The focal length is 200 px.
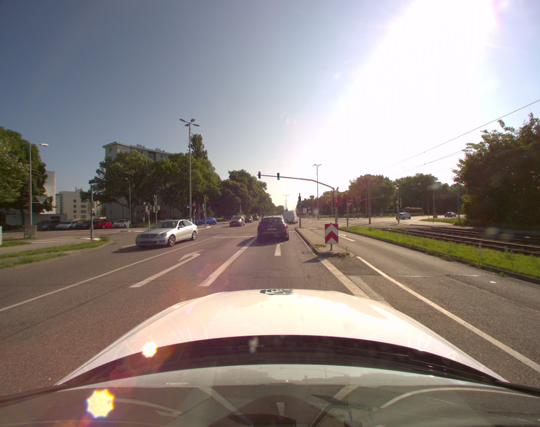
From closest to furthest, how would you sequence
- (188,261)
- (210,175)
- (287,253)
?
(188,261)
(287,253)
(210,175)

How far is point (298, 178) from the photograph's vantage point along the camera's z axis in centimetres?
2476

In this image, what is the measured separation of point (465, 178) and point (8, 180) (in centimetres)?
4889

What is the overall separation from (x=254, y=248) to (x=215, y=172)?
53917 mm

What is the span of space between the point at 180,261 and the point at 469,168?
3141 cm

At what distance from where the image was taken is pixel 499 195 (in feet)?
73.6

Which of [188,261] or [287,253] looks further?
[287,253]

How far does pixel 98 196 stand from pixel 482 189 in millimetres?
66820

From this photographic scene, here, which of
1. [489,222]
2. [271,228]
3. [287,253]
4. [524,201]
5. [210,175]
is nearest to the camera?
[287,253]

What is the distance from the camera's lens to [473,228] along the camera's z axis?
19.3 metres

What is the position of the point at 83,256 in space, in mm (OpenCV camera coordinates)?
(-8411, 1931, 8916)

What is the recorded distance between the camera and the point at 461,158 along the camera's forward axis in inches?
1048

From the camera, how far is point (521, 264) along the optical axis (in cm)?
547

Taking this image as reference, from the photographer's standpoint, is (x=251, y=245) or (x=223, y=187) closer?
(x=251, y=245)

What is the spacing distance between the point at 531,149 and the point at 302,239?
21.8 m

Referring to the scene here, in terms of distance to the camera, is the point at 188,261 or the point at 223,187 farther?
the point at 223,187

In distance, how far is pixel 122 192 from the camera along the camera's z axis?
44.1 meters

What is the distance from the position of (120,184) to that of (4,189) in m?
28.0

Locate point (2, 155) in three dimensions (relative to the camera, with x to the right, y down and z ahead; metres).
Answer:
(-24.34, -5.02, 18.15)

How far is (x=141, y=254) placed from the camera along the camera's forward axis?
868cm

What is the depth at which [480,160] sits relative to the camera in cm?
2210

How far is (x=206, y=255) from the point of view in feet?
25.7

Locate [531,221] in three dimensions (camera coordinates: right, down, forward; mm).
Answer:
(24613, 877, 19327)
